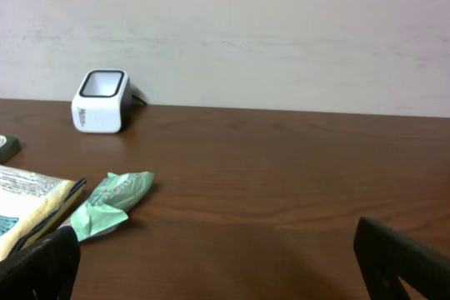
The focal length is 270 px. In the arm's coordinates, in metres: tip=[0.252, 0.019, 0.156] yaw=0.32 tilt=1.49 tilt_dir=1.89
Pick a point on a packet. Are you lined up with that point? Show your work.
Packet: pixel (99, 215)
Where the gripper would land if lowered vertically: below the image
Error right in the image ≈ -0.109 m
Error up in the image ≈ 0.133 m
Image right, in the arm's axes = (cos(yaw), sin(yaw)) = (cos(0.32), sin(0.32)) = (0.949, 0.315)
Image up, in the arm's axes = (-sin(yaw), cos(yaw)) = (-0.315, 0.949)
Move = error right × image right + error up × image up = -0.109 × (0.949, 0.315) + 0.133 × (-0.315, 0.949) = (-0.145, 0.092) m
Goal = tip + move = (0.252, 0.019) + (-0.145, 0.092) = (0.107, 0.111) m
Length of the move = √((-0.145)² + 0.092²) = 0.172 m
Lined up (within 0.02 m)? 0.172 ≥ 0.02, so no
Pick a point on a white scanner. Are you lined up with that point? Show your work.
White scanner: pixel (101, 104)
Where the gripper would land if lowered vertically: below the image
Error right in the image ≈ -0.190 m
Error up in the image ≈ 0.375 m
Image right, in the arm's axes = (cos(yaw), sin(yaw)) = (cos(0.32), sin(0.32)) = (0.949, 0.315)
Image up, in the arm's axes = (-sin(yaw), cos(yaw)) = (-0.315, 0.949)
Move = error right × image right + error up × image up = -0.190 × (0.949, 0.315) + 0.375 × (-0.315, 0.949) = (-0.298, 0.296) m
Goal = tip + move = (0.252, 0.019) + (-0.298, 0.296) = (-0.046, 0.315) m
Length of the move = √((-0.298)² + 0.296²) = 0.420 m
Lined up (within 0.02 m)? 0.420 ≥ 0.02, so no
